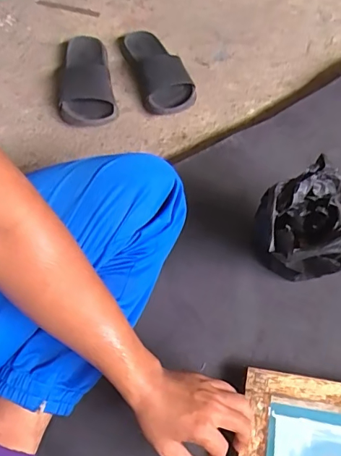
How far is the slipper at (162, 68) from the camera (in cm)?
99.6
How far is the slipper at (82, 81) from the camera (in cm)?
94.3
